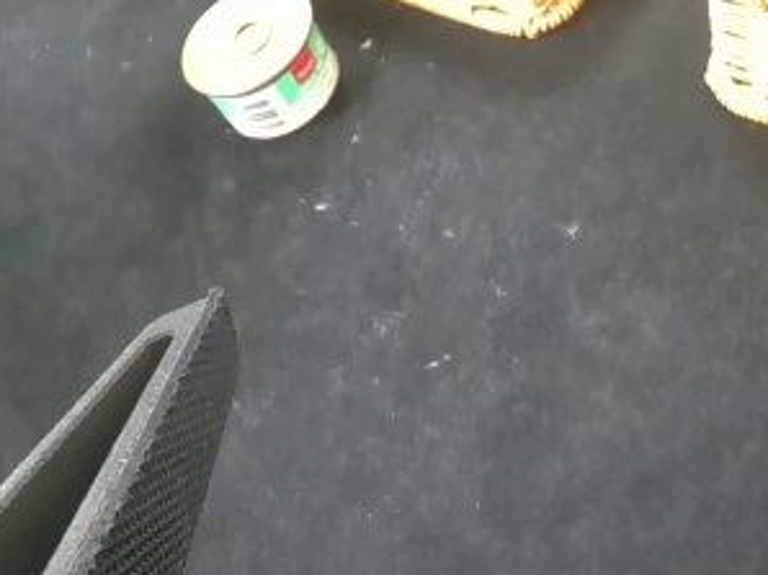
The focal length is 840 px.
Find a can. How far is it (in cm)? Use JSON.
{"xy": [261, 63], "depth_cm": 37.4}
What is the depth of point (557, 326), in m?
0.316
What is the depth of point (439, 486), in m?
0.308
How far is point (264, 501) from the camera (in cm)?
33.0
